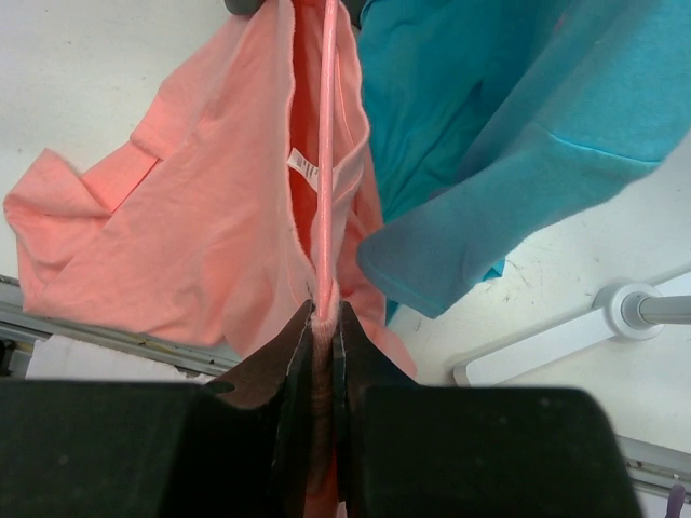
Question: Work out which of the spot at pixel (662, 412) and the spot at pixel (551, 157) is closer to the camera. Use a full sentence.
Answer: Comparing the spot at pixel (662, 412) with the spot at pixel (551, 157), the nearer to the camera is the spot at pixel (551, 157).

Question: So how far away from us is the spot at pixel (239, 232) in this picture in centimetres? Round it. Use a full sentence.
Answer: Relative to the camera, the spot at pixel (239, 232) sits at a depth of 38 cm.

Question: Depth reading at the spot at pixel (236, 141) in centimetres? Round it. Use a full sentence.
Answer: From where the picture was taken, the spot at pixel (236, 141) is about 37 cm away.

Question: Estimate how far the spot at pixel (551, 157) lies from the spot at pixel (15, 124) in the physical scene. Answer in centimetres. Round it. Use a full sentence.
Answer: As the crow flies, the spot at pixel (15, 124) to the spot at pixel (551, 157) is 54 cm.

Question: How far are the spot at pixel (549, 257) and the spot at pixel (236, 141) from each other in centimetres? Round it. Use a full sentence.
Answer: In the real scene, the spot at pixel (549, 257) and the spot at pixel (236, 141) are separated by 33 cm, point to point.

